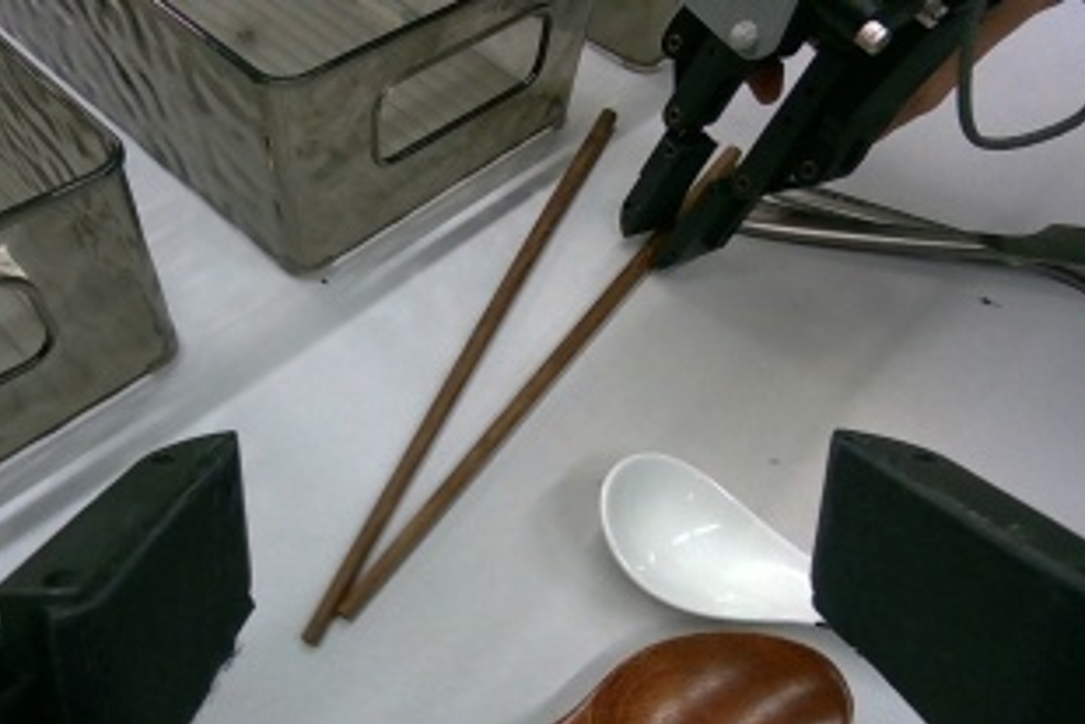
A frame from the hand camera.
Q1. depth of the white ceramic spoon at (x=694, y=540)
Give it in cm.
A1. 21.1cm.

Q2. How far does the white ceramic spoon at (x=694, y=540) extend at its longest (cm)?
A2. 6.2cm.

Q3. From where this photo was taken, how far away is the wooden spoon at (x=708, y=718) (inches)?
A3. 7.3in.

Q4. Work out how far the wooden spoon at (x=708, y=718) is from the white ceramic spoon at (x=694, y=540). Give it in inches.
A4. 1.9in.

